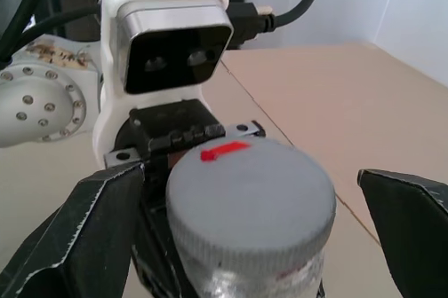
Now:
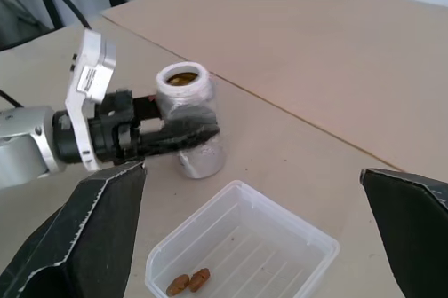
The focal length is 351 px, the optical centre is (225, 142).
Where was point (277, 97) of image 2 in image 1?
hidden
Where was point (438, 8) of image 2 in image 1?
out of view
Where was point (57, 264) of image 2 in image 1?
on the gripper
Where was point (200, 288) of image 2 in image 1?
out of view
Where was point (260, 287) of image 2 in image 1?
out of view
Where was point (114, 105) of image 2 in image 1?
moved
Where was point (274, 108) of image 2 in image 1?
hidden
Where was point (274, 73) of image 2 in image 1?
hidden
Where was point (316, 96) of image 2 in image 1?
hidden
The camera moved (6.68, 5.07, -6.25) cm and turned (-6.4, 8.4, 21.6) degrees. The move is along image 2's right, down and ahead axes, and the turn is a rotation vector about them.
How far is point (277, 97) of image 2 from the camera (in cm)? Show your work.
In image 1: hidden, so can't triangulate
Depth ≈ 43.5 cm
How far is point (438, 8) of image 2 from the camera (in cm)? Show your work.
In image 1: out of view, so can't triangulate
Depth ≈ 57.6 cm
